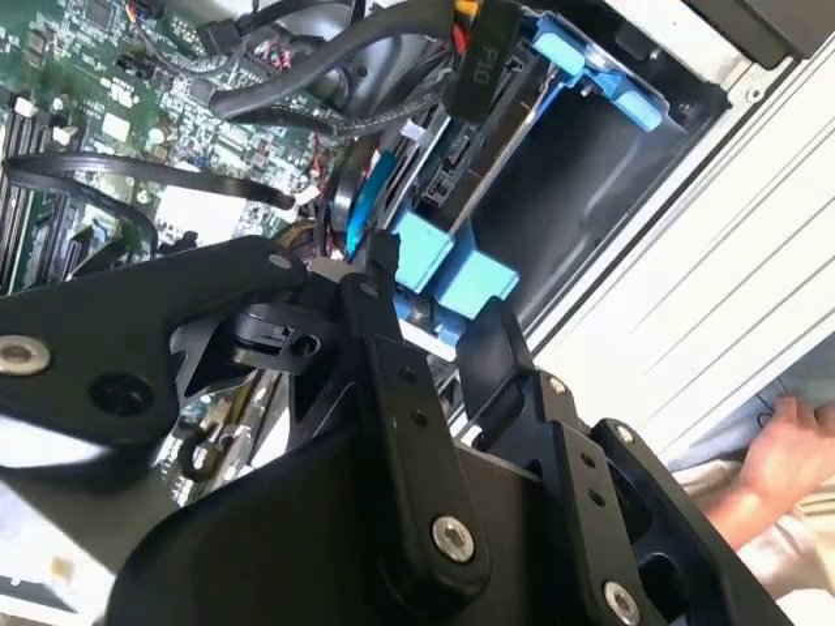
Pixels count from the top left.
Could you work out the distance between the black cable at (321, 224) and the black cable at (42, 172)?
0.113 m
